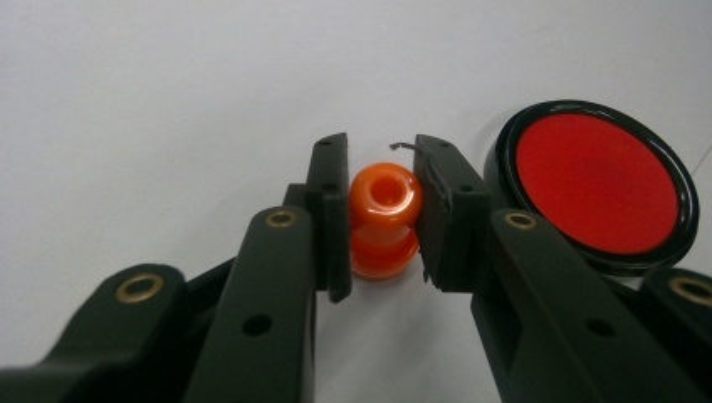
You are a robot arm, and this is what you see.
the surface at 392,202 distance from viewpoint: 4.0in
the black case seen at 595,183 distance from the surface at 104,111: 7.0in
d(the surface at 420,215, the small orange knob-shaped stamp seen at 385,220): 0.4in
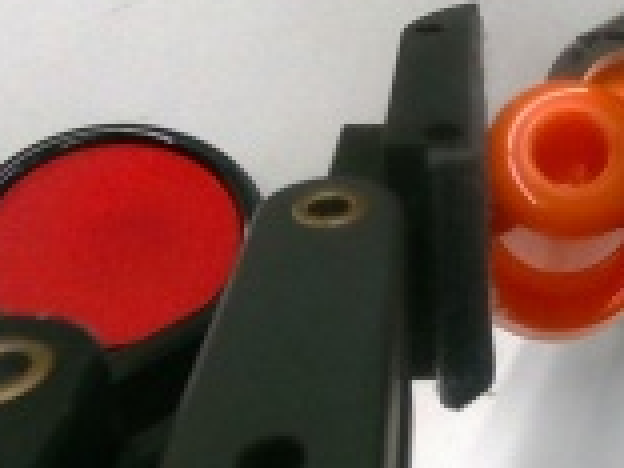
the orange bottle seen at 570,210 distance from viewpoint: 3.7in
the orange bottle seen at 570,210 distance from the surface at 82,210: 5.7in
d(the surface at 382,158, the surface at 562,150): 1.1in
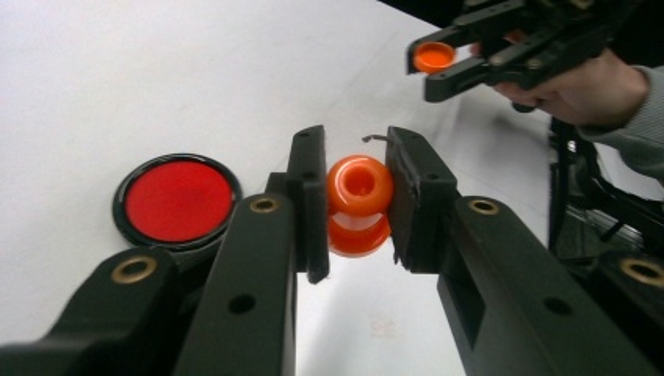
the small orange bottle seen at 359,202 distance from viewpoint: 3.8in
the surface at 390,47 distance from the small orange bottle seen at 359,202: 13.2in
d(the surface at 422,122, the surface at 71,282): 10.9in
